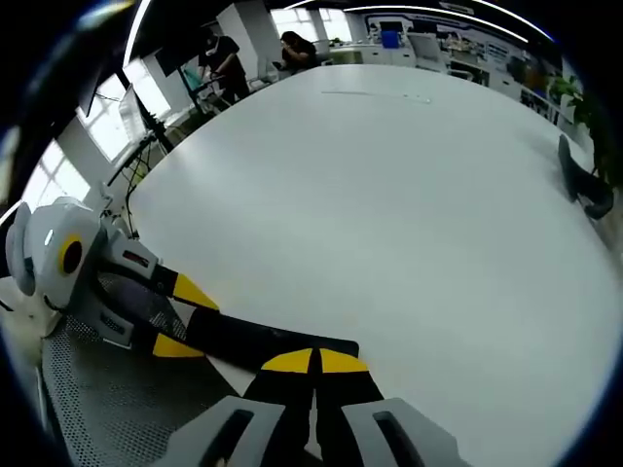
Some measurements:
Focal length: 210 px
<question>how far away is the wide table at 409,195 from the camera in this shot
Roughly is fine.</question>
<answer>about 0.20 m</answer>
<question>Out of pixel 204,243 and pixel 256,140, which is closer in?</question>
<answer>pixel 204,243</answer>
<question>How far away does pixel 272,189 sit from the point where this was shot? Roughly is fine.</question>
<answer>about 0.26 m</answer>
<question>Pixel 168,262 or pixel 312,125, farther from camera?</question>
<answer>pixel 312,125</answer>
<question>depth of pixel 146,192 relative to pixel 449,104, how much more
Roughly is fine.</question>
<answer>about 0.14 m</answer>
